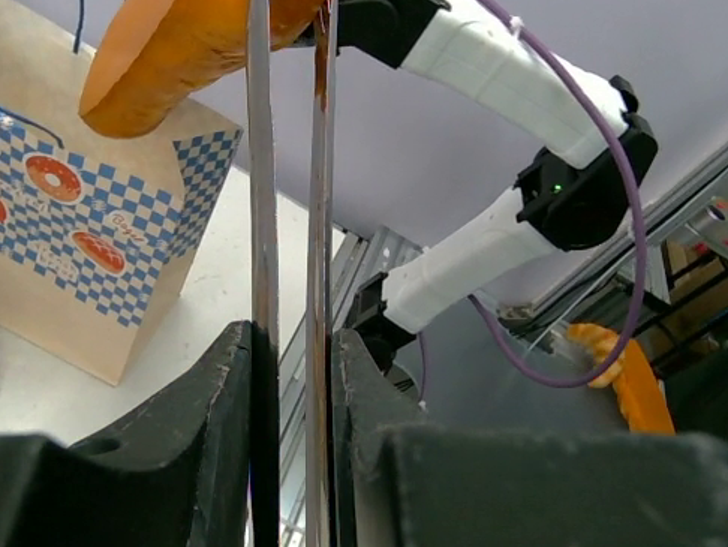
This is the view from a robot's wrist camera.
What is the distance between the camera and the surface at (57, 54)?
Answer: Its depth is about 51.0 centimetres.
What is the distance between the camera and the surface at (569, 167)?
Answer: It's 50.8 centimetres away.
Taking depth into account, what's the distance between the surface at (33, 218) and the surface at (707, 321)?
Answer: Looks like 219.5 centimetres.
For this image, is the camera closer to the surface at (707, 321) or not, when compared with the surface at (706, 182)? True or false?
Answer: False
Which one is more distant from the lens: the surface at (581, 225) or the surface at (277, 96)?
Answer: The surface at (277, 96) is the farther one.
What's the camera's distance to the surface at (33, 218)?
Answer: The surface at (33, 218) sits about 49.1 centimetres away.
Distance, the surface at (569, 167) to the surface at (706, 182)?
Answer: The distance is about 37.0 centimetres.
